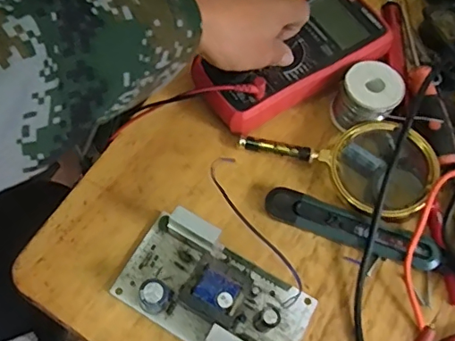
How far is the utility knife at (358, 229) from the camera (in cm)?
43.7
